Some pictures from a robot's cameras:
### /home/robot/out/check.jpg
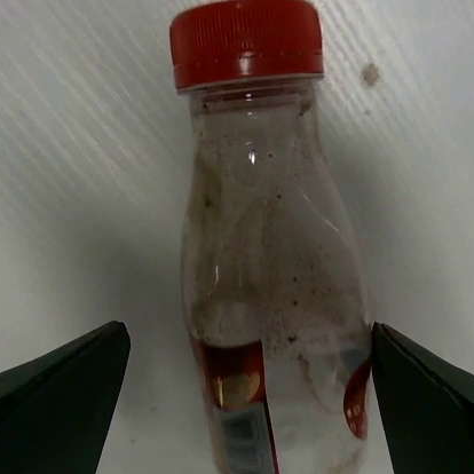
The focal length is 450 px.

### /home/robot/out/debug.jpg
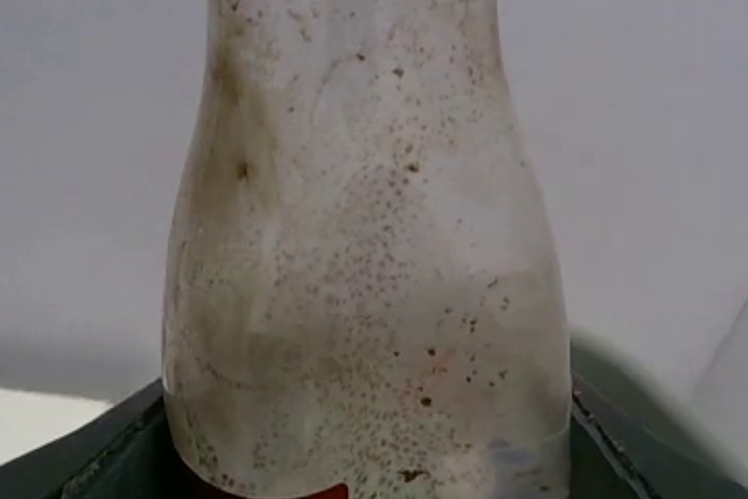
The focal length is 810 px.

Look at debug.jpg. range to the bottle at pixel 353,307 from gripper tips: 56 mm.
